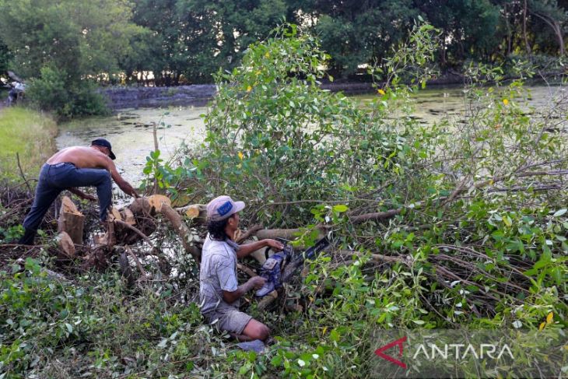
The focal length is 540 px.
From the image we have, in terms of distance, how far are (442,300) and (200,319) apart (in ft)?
5.17

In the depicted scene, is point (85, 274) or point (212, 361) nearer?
point (212, 361)

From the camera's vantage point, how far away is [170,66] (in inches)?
1112

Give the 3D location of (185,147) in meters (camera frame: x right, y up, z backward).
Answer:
(-1.04, 0.44, -5.66)

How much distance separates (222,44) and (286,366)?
26.4 m

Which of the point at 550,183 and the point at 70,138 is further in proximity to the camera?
the point at 70,138

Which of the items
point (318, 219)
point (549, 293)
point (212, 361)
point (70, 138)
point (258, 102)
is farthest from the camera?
point (70, 138)

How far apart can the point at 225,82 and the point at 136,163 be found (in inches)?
237

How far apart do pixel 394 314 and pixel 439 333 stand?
418 millimetres

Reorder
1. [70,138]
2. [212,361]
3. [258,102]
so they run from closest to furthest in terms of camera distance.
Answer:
[212,361]
[258,102]
[70,138]

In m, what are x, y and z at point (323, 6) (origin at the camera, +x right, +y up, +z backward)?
(2.01, 9.34, -27.50)

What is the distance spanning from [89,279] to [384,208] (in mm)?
2355

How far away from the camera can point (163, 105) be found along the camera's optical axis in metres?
23.0

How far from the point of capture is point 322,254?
375 centimetres

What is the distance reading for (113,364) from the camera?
3.13 metres

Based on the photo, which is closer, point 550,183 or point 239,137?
point 550,183

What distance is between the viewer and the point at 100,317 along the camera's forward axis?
351cm

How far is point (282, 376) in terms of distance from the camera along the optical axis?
3014 mm

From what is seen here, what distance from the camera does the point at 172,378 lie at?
9.63ft

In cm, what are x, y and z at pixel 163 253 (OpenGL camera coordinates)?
(-100, -53, -445)

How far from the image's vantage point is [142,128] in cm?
1590

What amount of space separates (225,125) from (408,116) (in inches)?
66.4

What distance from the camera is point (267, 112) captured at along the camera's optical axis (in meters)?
4.75
